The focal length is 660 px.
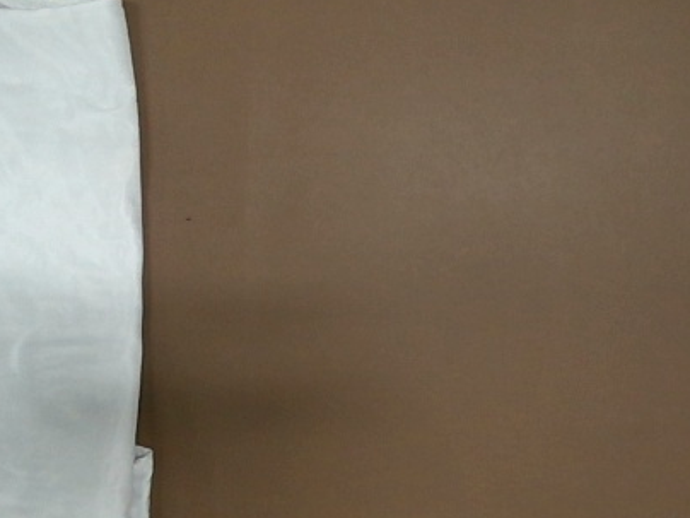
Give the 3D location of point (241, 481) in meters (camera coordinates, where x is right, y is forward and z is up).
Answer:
(-0.102, 0.644, -0.220)

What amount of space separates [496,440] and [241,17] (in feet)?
1.520

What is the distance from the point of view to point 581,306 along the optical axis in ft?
2.040

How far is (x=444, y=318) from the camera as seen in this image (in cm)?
62.8

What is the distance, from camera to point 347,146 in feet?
2.048

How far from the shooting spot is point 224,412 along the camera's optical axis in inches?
25.25

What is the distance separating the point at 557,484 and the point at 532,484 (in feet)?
0.084

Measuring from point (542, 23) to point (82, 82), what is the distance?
1.380 feet

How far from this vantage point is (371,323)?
2.070 feet

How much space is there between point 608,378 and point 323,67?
1.315 ft

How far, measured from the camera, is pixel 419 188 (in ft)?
2.045

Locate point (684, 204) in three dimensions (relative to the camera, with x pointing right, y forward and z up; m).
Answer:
(0.321, 0.613, 0.052)

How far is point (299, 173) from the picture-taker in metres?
0.627

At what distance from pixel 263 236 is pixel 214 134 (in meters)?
0.104

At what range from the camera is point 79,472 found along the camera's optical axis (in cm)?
63.0

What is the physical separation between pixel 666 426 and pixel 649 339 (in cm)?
9.0

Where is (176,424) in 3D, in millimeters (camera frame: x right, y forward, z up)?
(-164, 644, -163)

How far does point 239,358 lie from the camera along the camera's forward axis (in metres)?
0.638
